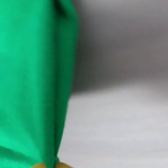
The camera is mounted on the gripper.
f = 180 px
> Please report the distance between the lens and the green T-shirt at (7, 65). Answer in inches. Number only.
6.9
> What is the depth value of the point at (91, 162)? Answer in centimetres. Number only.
17.4
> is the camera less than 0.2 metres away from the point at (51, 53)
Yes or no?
Yes.
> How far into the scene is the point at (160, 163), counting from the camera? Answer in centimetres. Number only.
13.6
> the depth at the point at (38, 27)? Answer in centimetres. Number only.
13.8
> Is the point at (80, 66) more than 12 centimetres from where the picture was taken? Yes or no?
Yes.
